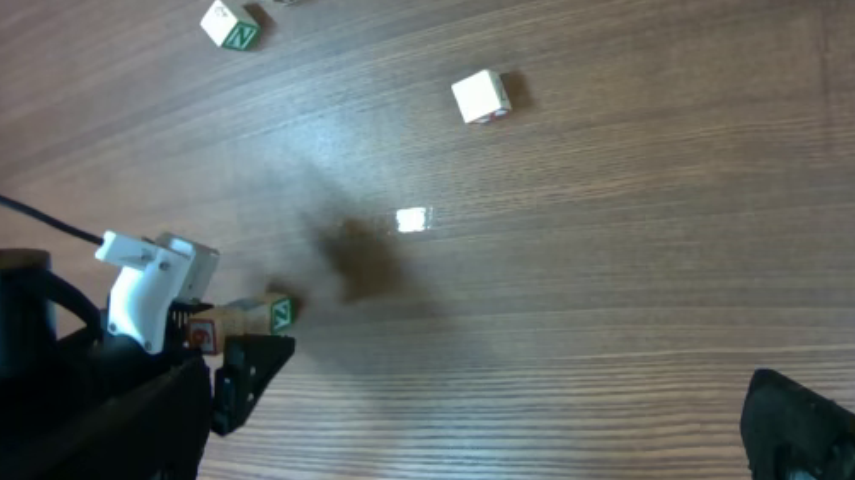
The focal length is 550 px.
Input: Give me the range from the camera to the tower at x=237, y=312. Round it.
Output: 44 cm
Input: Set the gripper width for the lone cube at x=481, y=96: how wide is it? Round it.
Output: 3 cm
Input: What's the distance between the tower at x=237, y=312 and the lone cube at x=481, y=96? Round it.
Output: 26 cm
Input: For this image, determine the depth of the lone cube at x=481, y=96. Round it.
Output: 40 cm
